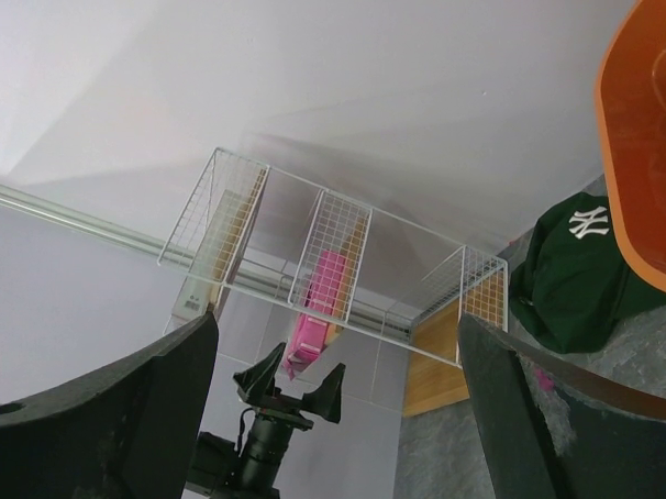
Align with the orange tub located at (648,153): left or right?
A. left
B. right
B.
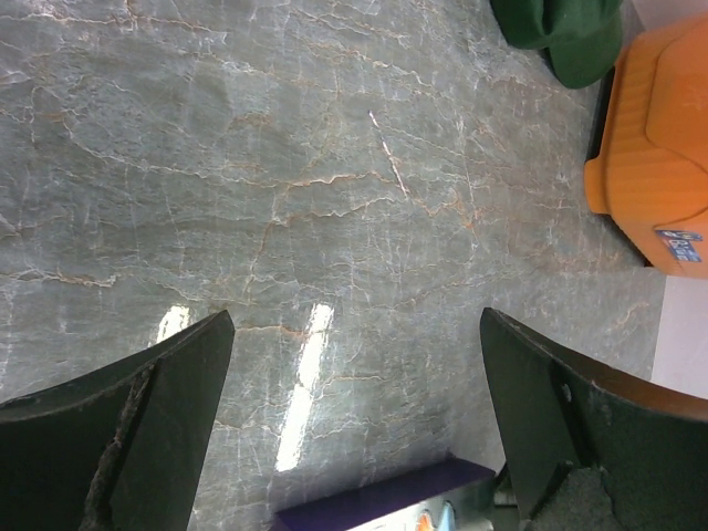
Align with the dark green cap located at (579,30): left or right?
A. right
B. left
A.
